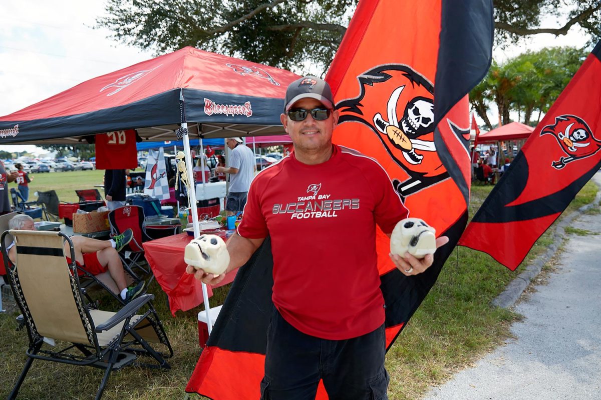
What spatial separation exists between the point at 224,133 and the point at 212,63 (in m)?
3.30

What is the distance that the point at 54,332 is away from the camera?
118 inches

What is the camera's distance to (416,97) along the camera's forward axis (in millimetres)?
2123

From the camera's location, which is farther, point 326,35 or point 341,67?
point 326,35

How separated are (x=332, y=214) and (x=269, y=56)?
8.85 meters

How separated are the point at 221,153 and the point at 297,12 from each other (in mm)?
26507

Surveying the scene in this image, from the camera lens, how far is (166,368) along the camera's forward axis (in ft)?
11.0

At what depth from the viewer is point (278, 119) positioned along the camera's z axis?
4.24m

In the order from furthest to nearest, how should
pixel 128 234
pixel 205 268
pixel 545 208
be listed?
pixel 128 234 > pixel 545 208 > pixel 205 268

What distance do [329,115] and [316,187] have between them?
1.10 feet

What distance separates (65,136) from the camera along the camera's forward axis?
399 centimetres

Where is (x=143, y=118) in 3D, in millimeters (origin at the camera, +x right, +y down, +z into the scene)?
(-1344, -701, 3479)

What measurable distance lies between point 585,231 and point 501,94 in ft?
61.4

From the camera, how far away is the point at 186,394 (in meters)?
2.94

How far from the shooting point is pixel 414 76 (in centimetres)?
212

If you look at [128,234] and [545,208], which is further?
[128,234]

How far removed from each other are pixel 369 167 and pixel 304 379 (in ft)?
3.08

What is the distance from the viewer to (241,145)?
7152 millimetres

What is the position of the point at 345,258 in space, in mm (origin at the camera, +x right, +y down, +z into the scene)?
(180, 236, 1631)

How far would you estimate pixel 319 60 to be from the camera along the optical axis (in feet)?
36.4

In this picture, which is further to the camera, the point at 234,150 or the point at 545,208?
the point at 234,150

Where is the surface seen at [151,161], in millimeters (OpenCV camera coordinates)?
(-4129, -1058, 11227)

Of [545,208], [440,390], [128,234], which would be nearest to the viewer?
[440,390]
